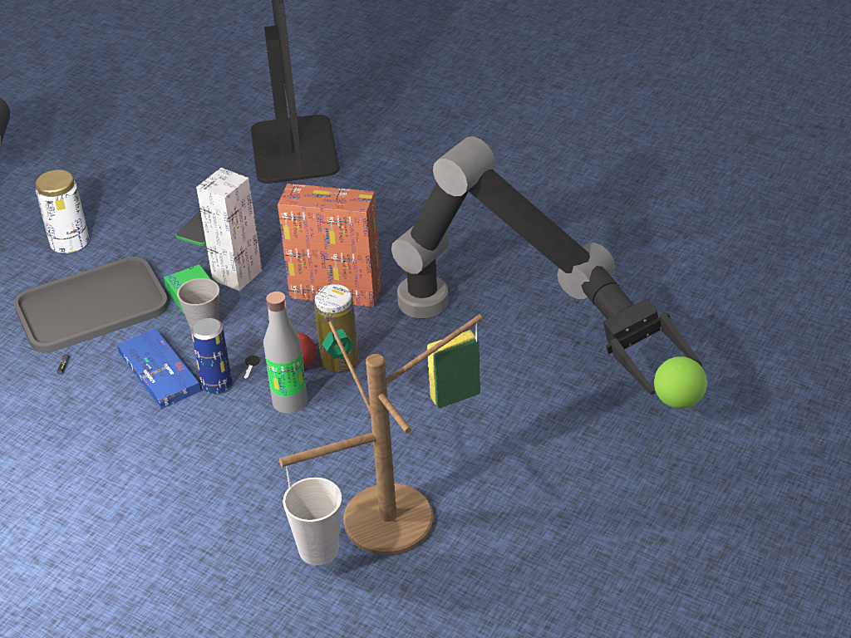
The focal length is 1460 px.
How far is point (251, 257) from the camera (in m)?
2.706
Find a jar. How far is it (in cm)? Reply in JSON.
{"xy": [61, 211], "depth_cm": 274.4}
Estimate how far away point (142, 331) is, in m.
2.637
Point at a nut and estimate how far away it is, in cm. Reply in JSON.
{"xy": [337, 350], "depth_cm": 226.2}
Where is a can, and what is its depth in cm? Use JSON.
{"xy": [211, 355], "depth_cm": 244.3}
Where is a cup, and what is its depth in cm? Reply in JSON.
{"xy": [199, 300], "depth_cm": 264.2}
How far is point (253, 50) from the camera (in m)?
3.360
